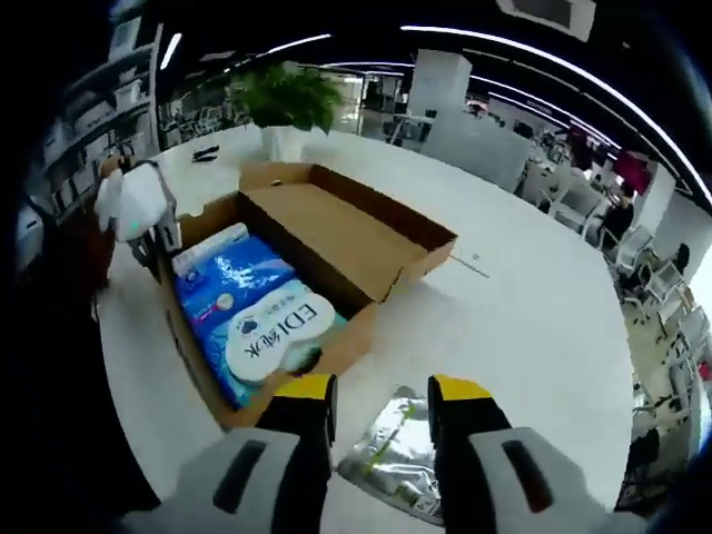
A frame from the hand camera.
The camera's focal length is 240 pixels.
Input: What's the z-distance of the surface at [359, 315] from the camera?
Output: That's 7.2 inches.
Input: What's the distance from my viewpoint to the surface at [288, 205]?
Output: The camera is 12.3 inches from the surface at [288, 205].
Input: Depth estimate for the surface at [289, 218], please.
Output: The depth is 11.1 inches.
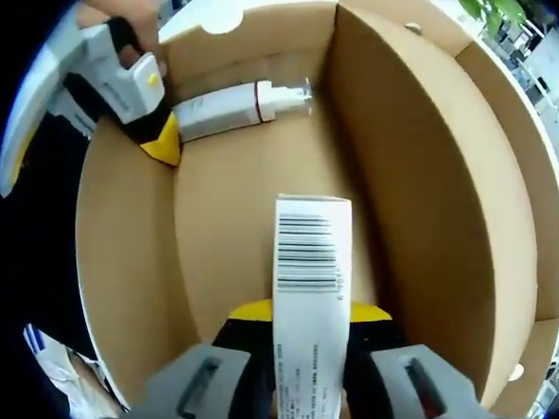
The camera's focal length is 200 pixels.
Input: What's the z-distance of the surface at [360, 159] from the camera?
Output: That's 5.1 inches.
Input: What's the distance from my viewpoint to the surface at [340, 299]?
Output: The camera is 2.5 inches from the surface at [340, 299].
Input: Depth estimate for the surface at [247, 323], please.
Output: The depth is 3.1 inches.
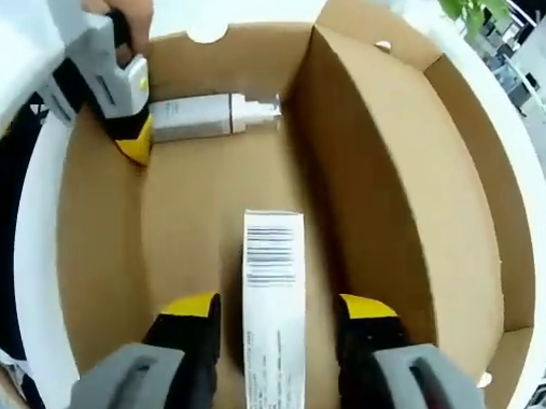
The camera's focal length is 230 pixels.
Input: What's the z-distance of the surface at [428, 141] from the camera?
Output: That's 4.5 inches.
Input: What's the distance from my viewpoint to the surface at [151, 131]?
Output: The camera is 5.9 inches from the surface at [151, 131].
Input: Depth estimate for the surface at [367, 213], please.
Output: The depth is 4.8 inches.
